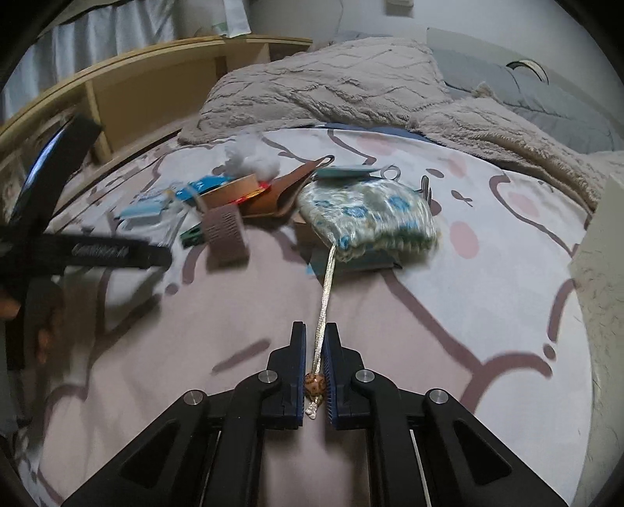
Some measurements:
Q1. What's the camera depth reading for the surface at (434,140)? I need it in inches. Digits only.
A1. 13.1

Q2. Depth of the fluffy beige blanket at (332,86) from the viewer? I need it in inches. Digits only.
A2. 16.4

Q3. Give an estimate of the distance between the fluffy beige blanket at (332,86) and the blue-patterned drawstring pouch at (371,218). I need it in inches. Digits only.
A3. 18.2

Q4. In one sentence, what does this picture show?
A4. A black gripper on a bed with a pink and white sheet holds the cord of a small blue-patterned pouch, next to a pile of assorted small items.

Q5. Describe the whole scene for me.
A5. Black gripper jaws are holding the beaded end of a cord that runs up to a small, shiny pouch with blue flower-like patterns. Behind it, a pile of small items, including something brown and leather-like, sits on a pale pink and white patterned sheet. A rumpled beige-grey cover lies at the back, and another black device reaches in from the left with part of a hand visible.

Q6. The blue-patterned drawstring pouch at (371,218) vs the surface at (411,359): how much deeper into the scene is the first? I need it in inches. Digits only.
A6. 1.0

